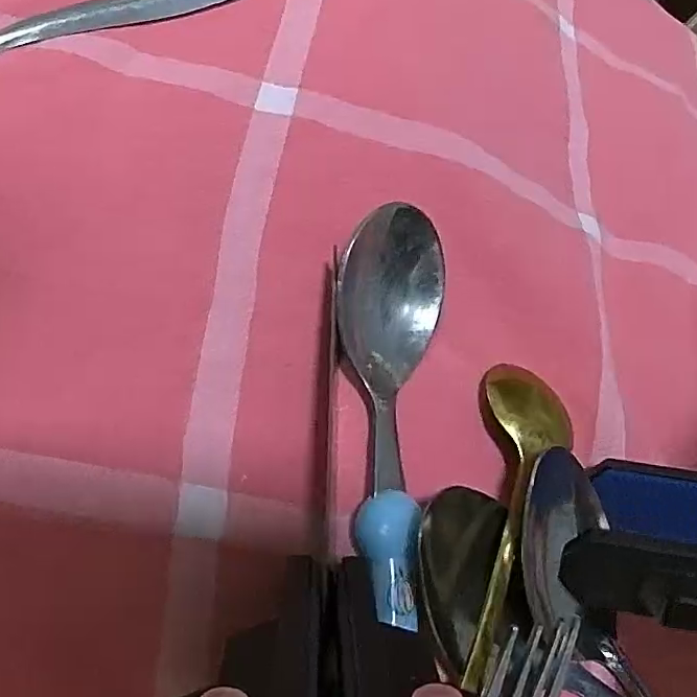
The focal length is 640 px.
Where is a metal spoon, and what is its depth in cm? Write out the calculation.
Position in the image: (394, 258)
Endpoints: (372, 444), (402, 203)
Size in pixels = √((402 - 372)² + (444 - 203)²) = 243 px
Real size ≈ 5.4 cm
Depth = focal length × real size / size in pixels = 640 × 5.4 / 243 = 14.2 cm
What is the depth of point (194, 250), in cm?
13.1
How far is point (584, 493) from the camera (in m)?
0.131
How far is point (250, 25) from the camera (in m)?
0.148
